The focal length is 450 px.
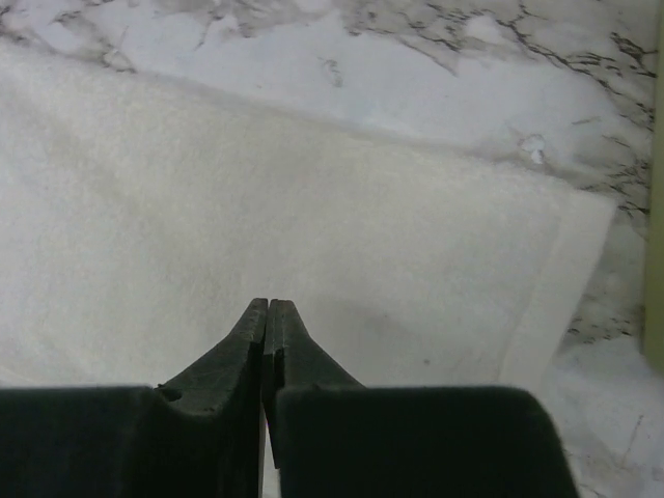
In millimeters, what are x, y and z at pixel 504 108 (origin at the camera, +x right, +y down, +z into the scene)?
(67, -55, 183)

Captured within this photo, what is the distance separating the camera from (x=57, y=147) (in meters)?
0.207

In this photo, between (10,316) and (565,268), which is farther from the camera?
(10,316)

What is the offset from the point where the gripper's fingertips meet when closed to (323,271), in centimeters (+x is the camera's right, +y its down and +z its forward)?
(1.6, -1.0, 4.9)

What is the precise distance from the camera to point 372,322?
19.6 centimetres

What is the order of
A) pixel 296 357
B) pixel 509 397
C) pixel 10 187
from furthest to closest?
1. pixel 10 187
2. pixel 296 357
3. pixel 509 397

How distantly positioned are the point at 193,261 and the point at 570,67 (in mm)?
174

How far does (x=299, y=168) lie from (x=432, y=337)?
3.60 inches

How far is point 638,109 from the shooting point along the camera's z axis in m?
0.178

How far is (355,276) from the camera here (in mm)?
195

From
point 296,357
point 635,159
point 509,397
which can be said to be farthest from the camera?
point 635,159

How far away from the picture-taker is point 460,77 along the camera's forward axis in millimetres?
184

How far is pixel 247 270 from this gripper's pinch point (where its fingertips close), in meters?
0.057

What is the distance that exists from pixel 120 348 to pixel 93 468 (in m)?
0.205

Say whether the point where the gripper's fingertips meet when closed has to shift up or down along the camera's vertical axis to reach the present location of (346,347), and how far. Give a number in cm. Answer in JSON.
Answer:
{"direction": "down", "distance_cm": 2.4}

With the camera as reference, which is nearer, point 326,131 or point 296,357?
point 296,357

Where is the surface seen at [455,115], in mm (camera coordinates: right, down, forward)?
(49, -54, 185)

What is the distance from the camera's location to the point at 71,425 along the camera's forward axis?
3.0cm

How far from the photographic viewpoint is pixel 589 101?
179 mm

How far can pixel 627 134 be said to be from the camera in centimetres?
17.9

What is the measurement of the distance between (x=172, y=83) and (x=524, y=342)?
188 mm

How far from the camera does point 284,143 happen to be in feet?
0.637

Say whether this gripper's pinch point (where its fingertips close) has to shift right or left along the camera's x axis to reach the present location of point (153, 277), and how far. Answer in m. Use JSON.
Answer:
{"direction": "left", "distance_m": 0.065}

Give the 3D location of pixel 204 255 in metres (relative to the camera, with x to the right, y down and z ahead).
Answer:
(-0.059, 0.003, 0.202)

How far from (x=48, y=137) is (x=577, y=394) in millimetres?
263

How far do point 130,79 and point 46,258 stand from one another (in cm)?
9.8

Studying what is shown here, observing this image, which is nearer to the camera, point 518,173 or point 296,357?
point 296,357
